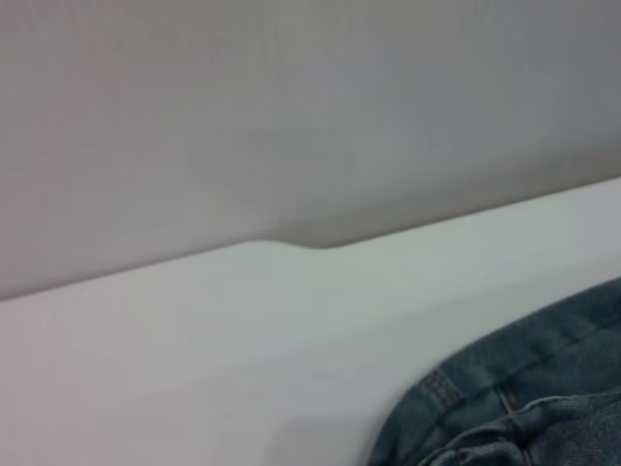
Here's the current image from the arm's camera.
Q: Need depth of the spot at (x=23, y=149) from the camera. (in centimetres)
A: Close to 31.7 centimetres.
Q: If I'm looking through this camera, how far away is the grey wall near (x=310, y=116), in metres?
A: The depth is 0.347 metres.
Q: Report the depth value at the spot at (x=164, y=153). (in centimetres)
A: 34.0 centimetres, roughly.
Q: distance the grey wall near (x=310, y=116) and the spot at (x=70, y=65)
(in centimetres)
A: Around 13.1 centimetres, point to point.
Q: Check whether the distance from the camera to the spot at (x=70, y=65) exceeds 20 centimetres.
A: yes
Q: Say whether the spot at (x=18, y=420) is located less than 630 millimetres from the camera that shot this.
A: yes
